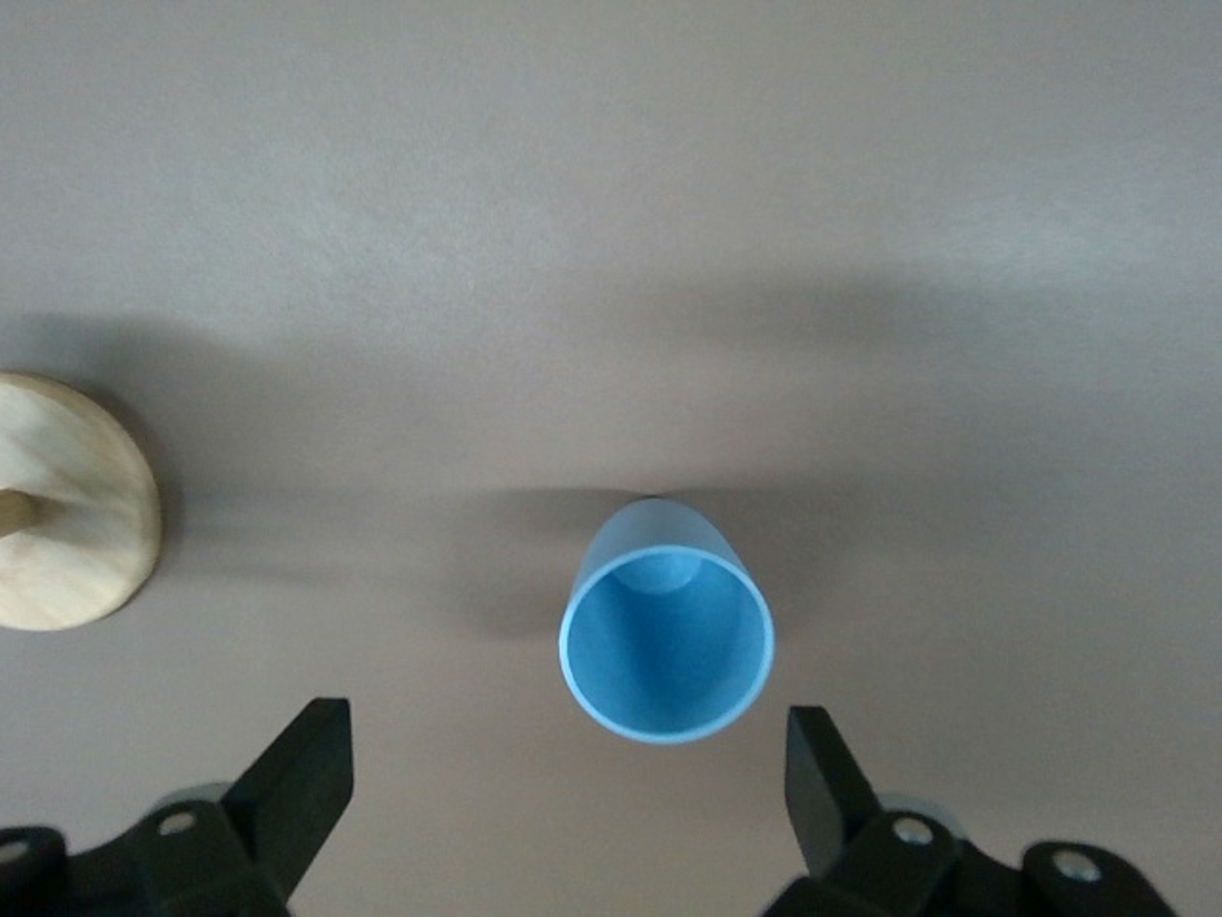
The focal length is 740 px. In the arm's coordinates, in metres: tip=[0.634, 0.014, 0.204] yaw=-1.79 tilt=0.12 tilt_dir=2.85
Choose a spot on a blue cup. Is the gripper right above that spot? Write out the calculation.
Blue cup: pixel (669, 640)
Going straight down, the gripper lands at: (590, 579)
Gap right in the image ≈ 0.031 m
Gap up in the image ≈ -0.052 m
Image right, in the arm's axes = (cos(yaw), sin(yaw)) = (cos(-1.79), sin(-1.79)) = (-0.217, -0.976)
Image up, in the arm's axes = (-sin(yaw), cos(yaw)) = (0.976, -0.217)
Move = gap right * image right + gap up * image up = 0.031 * (-0.217, -0.976) + (-0.052) * (0.976, -0.217) = (-0.057, -0.019) m
Target = tip + move = (0.634, 0.014) + (-0.057, -0.019) = (0.577, -0.005) m
Length of the move = sqrt((-0.057)^2 + (-0.019)^2) = 0.060 m
Lined up (within 0.02 m)? 0.060 >= 0.02, so no
